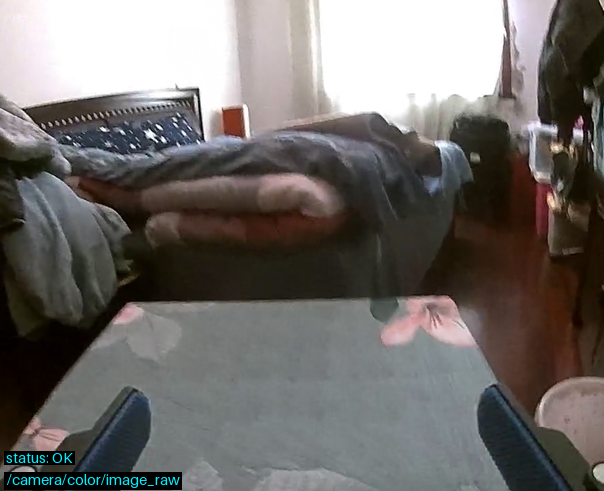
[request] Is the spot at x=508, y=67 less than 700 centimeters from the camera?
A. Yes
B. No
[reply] A
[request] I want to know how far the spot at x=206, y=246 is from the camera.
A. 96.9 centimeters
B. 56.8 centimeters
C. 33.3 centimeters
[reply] A
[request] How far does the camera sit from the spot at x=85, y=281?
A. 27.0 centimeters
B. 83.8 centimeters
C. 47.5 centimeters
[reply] B
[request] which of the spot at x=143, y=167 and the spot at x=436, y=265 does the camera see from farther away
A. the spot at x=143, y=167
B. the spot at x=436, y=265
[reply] B
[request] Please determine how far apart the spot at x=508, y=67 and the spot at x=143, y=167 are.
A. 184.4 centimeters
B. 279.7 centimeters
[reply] B
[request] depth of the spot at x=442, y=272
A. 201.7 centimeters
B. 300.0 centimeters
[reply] A
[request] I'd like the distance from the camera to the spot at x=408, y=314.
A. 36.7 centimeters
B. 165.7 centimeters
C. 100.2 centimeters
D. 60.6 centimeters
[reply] D
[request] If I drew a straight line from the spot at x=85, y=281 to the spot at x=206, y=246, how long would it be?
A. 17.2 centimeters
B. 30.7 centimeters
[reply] B
